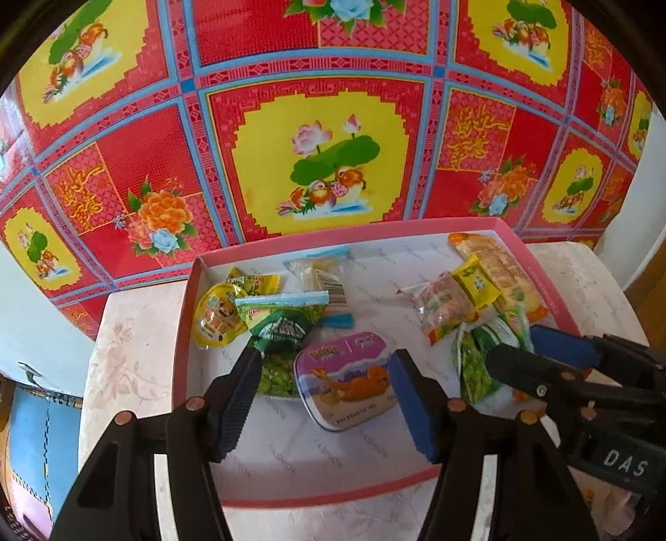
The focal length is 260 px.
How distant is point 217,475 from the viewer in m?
0.107

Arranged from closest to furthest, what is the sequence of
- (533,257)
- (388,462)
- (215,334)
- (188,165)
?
(388,462)
(188,165)
(215,334)
(533,257)

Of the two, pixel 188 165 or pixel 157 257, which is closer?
pixel 188 165

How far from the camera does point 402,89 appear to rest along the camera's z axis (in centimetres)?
12.8

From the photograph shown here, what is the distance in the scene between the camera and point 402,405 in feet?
0.299

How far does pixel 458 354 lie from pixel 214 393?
0.137 metres

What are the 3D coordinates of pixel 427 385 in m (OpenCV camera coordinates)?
(0.035, 0.042, 0.085)

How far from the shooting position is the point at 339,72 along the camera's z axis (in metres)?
0.116

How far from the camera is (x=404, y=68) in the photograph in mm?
117

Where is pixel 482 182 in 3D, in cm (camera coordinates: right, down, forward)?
(12.8, -7.7, 18.8)

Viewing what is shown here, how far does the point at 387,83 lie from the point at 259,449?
0.751 feet

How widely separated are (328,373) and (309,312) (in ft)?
0.132

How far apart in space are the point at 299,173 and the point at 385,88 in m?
0.080

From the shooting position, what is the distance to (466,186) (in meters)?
0.190

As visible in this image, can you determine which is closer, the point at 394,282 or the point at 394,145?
the point at 394,145

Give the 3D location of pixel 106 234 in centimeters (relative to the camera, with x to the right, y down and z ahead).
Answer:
(-18.7, -3.3, 15.3)

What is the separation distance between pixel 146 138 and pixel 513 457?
22.8 cm

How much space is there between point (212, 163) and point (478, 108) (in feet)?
0.611

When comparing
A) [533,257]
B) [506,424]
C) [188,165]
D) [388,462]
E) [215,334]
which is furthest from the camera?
[533,257]

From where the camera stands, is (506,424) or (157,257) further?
(157,257)

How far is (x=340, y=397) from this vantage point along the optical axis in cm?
11.6

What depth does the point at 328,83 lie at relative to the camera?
12.2 cm

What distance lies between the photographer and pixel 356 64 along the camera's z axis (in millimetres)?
113
